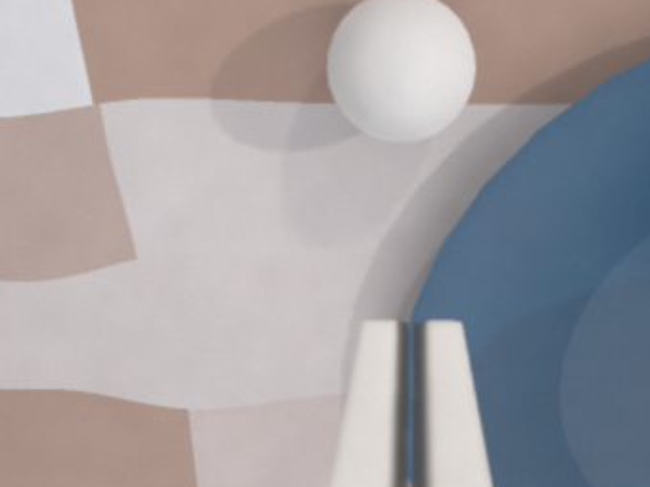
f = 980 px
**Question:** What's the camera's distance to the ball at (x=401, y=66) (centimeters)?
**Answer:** 24.5 centimeters.

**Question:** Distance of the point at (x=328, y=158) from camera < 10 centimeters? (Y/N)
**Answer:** N.

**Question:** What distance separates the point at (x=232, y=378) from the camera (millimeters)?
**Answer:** 336 millimeters.

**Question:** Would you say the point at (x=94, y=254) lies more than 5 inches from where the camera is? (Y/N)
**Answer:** Y.

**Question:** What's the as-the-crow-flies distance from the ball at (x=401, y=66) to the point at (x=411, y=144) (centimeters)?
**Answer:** 5.3 centimeters.

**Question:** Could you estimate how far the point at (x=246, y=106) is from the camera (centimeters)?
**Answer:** 29.3 centimeters.

